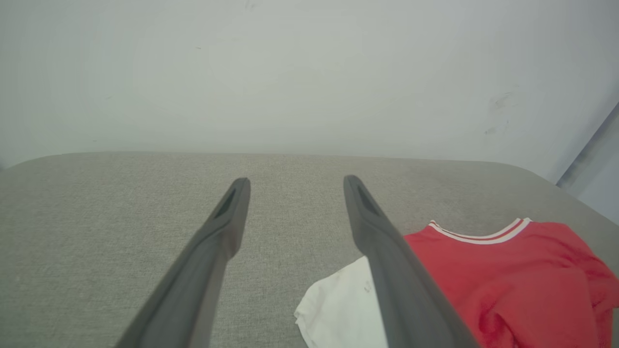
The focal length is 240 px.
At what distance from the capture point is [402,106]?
2.136 ft

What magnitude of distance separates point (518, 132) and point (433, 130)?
33.6cm

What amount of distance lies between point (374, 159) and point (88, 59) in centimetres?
63.3

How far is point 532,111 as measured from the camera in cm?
74.1

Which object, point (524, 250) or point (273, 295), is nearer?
point (273, 295)

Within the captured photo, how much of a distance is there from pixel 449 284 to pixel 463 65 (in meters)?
0.61

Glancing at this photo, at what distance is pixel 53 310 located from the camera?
18.3 cm

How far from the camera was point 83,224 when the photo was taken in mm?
261

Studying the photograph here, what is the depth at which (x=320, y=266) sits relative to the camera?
0.25 m

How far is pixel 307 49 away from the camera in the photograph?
536mm

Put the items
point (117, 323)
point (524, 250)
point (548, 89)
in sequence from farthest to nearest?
1. point (548, 89)
2. point (524, 250)
3. point (117, 323)

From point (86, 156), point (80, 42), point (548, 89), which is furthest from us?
point (548, 89)

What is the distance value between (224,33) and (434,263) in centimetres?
55.3

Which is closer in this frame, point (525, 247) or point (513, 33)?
point (525, 247)

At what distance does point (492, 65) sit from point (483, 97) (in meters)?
0.09

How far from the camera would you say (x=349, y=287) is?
231mm

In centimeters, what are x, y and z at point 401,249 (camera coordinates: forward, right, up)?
(6.8, 2.7, -2.4)

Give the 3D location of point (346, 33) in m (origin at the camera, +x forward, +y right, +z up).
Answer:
(0.532, 0.086, 0.303)

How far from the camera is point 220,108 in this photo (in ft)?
1.87

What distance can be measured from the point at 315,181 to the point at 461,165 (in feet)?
1.21

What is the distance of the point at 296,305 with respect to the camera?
0.703 feet

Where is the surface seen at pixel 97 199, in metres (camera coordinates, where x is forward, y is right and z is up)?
(0.299, -0.275, -0.043)

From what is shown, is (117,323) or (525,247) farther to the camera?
(525,247)
